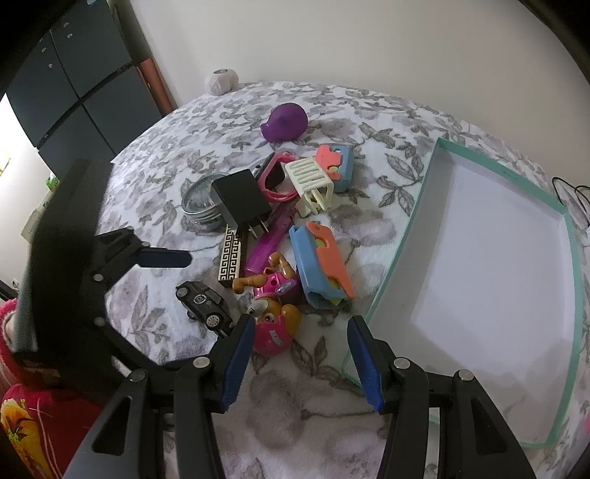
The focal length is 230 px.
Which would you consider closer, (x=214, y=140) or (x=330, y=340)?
(x=330, y=340)

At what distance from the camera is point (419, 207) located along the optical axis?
0.20m

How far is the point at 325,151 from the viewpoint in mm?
247

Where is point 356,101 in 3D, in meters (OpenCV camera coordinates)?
(0.113, -0.316, 0.361)

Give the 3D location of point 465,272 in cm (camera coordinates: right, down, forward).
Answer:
(14.7, 1.1, 16.1)

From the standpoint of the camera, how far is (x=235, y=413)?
0.14 metres

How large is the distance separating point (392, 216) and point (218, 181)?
16.7cm

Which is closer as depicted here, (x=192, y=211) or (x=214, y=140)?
(x=192, y=211)

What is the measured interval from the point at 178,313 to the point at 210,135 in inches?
14.41

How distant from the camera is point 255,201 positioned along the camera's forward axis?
0.20m

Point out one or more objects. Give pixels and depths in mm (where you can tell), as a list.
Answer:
- black charger [242,201]: 193 mm
- purple toy [286,122]: 277 mm
- pink band [277,177]
- black toy car [204,304]: 162 mm
- blue-and-orange toy [321,265]: 162 mm
- teal-rimmed white tray [485,276]: 154 mm

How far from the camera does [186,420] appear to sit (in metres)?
0.05

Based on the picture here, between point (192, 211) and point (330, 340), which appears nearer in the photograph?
point (330, 340)

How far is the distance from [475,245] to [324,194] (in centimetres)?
16.0

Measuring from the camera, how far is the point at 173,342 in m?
0.18

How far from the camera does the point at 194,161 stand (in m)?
0.34

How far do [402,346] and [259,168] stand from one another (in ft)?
0.71

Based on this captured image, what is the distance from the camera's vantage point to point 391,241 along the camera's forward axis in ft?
0.64
